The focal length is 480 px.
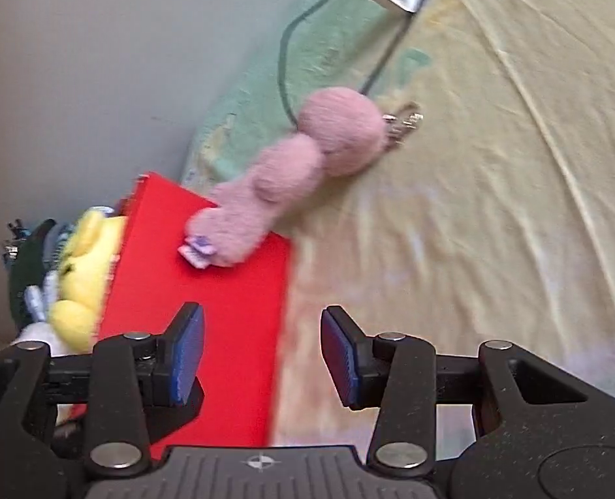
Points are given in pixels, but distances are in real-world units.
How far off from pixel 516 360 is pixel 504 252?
0.137 metres

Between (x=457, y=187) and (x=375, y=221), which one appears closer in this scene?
(x=457, y=187)

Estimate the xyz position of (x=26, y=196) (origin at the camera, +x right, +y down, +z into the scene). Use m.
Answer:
(-0.652, -0.111, 0.996)

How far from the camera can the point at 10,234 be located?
1.127m

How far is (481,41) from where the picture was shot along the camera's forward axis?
0.891 feet

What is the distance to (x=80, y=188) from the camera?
38.09 inches

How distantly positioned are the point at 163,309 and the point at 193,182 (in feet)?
1.373

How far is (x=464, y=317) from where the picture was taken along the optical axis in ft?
0.711

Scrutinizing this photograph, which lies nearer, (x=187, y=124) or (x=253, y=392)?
(x=253, y=392)

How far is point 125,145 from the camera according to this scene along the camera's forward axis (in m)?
0.863

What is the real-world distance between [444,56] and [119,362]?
29.2 centimetres

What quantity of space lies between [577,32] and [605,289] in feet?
0.445

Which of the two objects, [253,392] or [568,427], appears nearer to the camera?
[568,427]

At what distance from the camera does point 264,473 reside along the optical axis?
5.7 cm

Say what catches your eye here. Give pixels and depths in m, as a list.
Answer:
- yellow tiger plush (83, 273): 0.291 m
- red box (214, 293): 0.322 m
- pink plush (299, 169): 0.296 m

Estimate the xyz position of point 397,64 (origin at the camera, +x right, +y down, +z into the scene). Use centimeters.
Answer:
(7.0, -13.8, 34.7)

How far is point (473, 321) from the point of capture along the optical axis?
212 millimetres

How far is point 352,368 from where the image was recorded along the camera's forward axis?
0.327 feet
